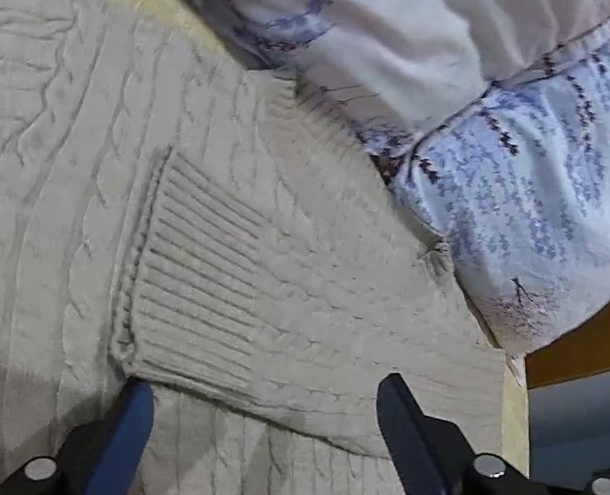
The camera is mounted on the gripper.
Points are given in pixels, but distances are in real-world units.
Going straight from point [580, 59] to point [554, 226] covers fourteen centimetres.
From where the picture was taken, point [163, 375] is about twelve centimetres away.
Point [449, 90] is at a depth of twenty-five centimetres.
